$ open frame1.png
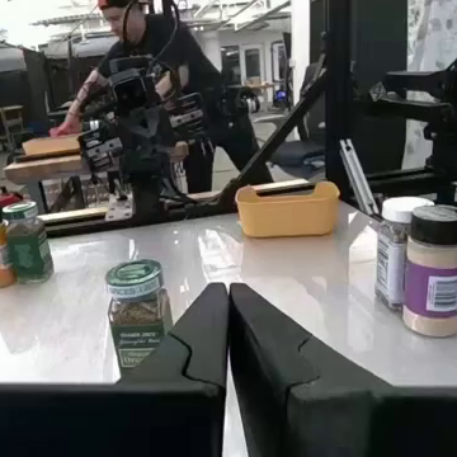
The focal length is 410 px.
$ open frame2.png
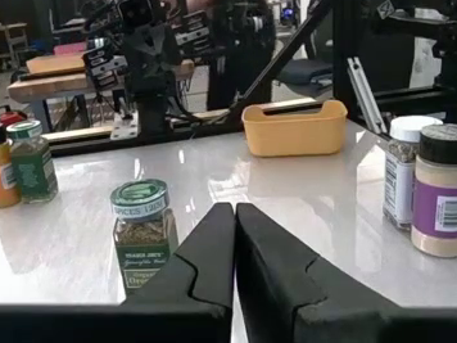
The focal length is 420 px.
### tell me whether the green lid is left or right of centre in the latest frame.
left

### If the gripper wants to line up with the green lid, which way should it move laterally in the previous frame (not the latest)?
left

